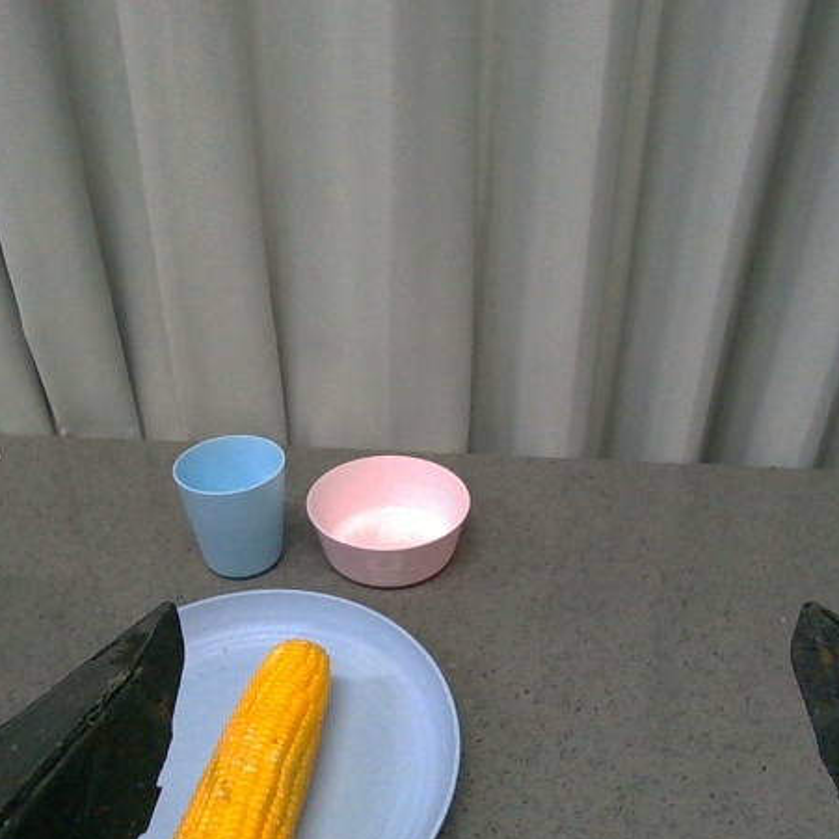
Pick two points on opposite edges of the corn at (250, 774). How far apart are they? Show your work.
True span ≈ 4.9 cm
Edge pixels: (212, 757), (305, 800)
Span in the image = √((305 − 212)² + (800 − 757)²) = 102 px
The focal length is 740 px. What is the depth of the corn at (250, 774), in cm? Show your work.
Depth = focal length × true span / span in the image = 740 × 4.9 / 102 = 35.5 cm
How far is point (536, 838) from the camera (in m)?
0.367
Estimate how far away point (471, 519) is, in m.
0.603
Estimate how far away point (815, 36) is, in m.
0.533
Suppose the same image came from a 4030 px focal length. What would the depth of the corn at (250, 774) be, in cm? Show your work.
Depth = focal length × true span / span in the image = 4030 × 4.9 / 102 = 193.6 cm
